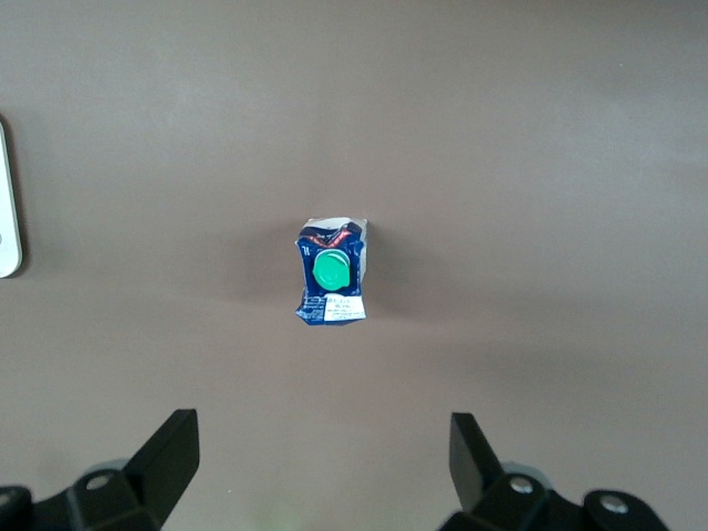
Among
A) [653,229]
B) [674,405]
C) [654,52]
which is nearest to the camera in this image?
[654,52]

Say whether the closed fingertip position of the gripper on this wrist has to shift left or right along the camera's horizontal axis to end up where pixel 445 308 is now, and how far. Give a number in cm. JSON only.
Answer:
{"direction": "right", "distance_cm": 12.8}

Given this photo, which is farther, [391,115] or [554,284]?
[554,284]

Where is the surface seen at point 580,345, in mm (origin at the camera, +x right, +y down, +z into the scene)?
(303, 107, 578)

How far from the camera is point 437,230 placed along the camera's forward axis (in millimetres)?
549

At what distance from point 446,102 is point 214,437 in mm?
556

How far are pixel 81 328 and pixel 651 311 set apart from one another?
773 millimetres

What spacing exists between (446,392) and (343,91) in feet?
1.376

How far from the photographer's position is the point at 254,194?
1.783 feet

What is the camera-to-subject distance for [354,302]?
1.218 ft

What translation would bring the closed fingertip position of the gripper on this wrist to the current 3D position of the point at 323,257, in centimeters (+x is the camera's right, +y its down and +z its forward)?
(-1.7, -6.8, 19.6)

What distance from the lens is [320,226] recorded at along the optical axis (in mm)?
450

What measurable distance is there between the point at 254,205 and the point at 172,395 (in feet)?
0.980

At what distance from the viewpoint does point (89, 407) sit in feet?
2.003

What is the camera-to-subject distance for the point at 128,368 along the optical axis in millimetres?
597

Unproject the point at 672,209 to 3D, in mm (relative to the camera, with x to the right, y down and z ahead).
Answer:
(399, -73, 537)

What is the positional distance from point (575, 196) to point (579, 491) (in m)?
0.434

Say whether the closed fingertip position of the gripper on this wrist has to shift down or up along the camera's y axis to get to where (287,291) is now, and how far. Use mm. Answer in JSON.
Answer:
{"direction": "up", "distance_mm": 28}

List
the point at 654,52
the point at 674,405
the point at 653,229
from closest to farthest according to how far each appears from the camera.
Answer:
the point at 654,52 → the point at 653,229 → the point at 674,405

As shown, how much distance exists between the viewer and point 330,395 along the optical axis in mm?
600

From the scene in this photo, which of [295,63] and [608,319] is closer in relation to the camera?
[295,63]

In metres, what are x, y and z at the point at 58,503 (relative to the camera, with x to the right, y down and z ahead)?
(-0.074, 0.058, 0.105)

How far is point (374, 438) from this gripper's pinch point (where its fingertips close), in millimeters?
488

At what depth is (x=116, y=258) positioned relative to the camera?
22.21 inches

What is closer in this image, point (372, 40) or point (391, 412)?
point (372, 40)

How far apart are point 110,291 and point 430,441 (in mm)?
492

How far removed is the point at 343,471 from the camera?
24.65 inches
